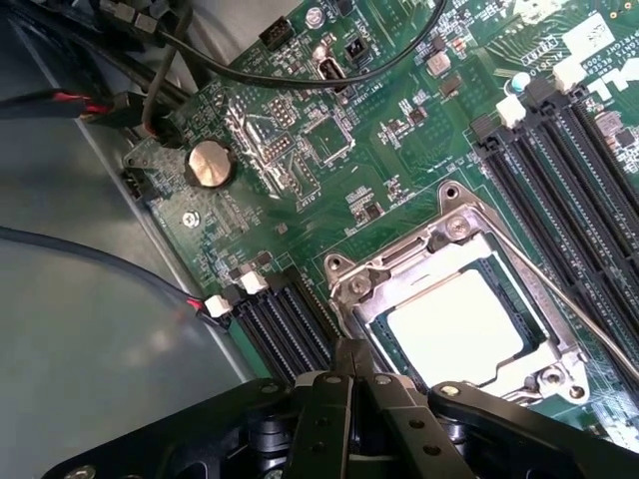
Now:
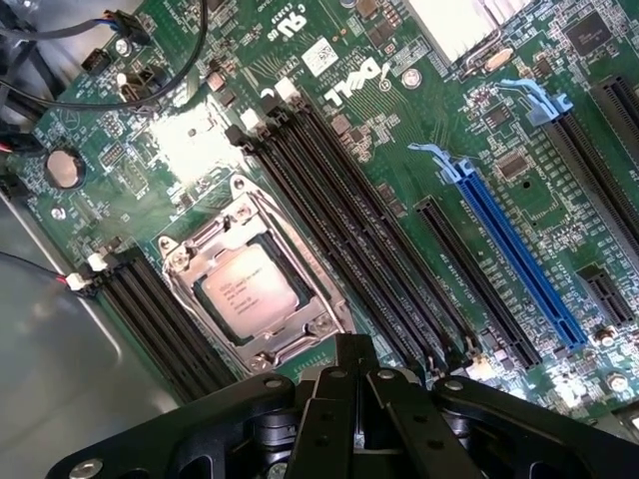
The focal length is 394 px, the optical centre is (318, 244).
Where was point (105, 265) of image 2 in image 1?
[262, 287]
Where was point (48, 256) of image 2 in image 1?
[173, 272]
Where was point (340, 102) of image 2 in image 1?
[609, 96]
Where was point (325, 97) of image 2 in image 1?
[589, 89]
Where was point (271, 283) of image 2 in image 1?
[487, 322]
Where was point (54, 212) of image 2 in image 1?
[186, 217]
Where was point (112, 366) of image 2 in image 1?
hidden
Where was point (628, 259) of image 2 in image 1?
out of view
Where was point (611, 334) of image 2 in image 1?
out of view
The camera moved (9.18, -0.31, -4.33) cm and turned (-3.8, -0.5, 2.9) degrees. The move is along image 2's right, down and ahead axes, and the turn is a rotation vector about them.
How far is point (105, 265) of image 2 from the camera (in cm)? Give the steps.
In image 1: (262, 287)
Lens distortion: small
With the camera's turn undone = (262, 287) rotated by (3.8, 0.5, -2.9) degrees = (267, 263)
Disparity in x = 267 - 105 = 162 px
Pixels from centre = 267 - 318 = -51 px
Depth = (focal length · move right - pixels from centre · move ahead) / disparity = (394 · 9.18 - (-51) · (-4.33)) / 162 = (3616.92 - 220.83) / 162 = 3396.09 / 162 = 21.0 cm
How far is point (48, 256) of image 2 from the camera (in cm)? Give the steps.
In image 1: (173, 272)
Lens distortion: small
With the camera's turn undone = (173, 272) rotated by (3.8, 0.5, -2.9) degrees = (178, 253)
Disparity in x = 178 - 48 = 130 px
Pixels from centre = 178 - 318 = -140 px
Depth = (focal length · move right - pixels from centre · move ahead) / disparity = (394 · 9.18 - (-140) · (-4.33)) / 130 = (3616.92 - 606.2) / 130 = 3010.72 / 130 = 23.2 cm
